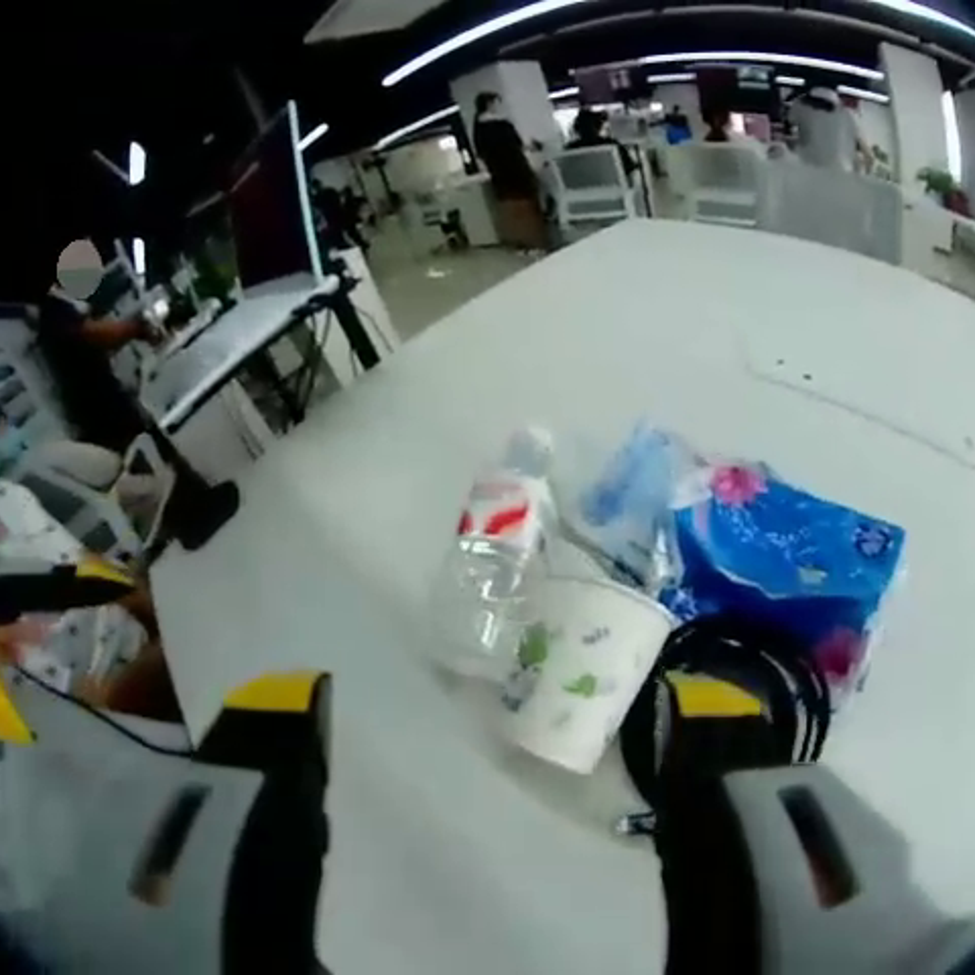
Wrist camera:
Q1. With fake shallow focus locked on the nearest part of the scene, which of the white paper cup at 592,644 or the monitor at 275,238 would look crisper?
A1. the white paper cup

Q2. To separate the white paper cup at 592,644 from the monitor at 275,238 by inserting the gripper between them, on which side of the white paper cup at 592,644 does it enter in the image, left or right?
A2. left

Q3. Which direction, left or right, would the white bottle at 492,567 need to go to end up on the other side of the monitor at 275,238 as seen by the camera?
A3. left

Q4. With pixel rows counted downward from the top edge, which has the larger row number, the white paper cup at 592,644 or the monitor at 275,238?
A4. the white paper cup

